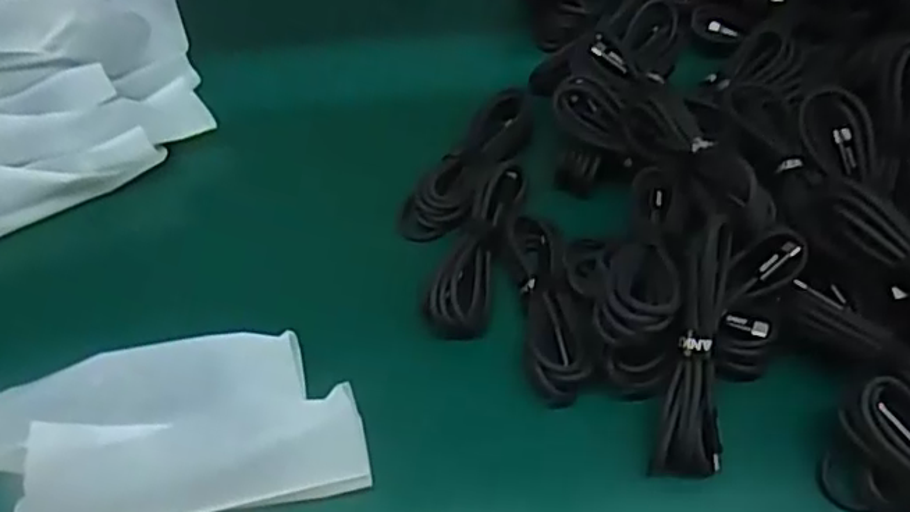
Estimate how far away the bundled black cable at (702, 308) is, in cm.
36.0
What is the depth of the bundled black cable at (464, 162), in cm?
48.0
